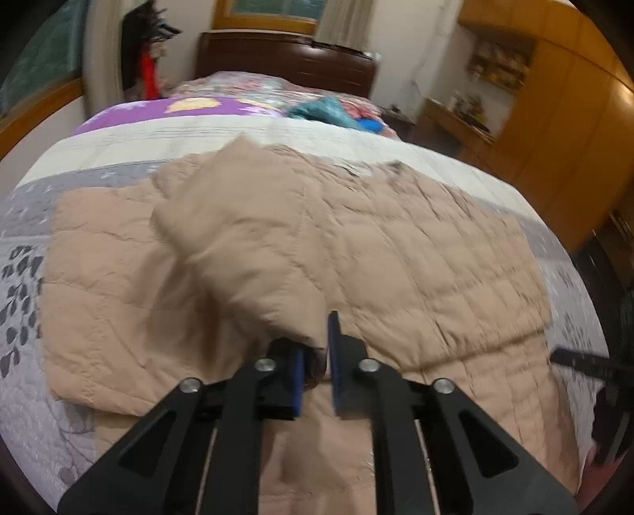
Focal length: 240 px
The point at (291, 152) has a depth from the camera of 28.3 centimeters.
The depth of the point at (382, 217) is 26.2 centimeters.
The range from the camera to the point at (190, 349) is 12.4 centimeters.
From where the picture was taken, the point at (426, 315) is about 19.0 centimeters away.
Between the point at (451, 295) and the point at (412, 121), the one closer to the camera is the point at (451, 295).
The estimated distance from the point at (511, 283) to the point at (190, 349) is 32.9 centimeters.
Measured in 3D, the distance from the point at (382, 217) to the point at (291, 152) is 13.9 centimeters.
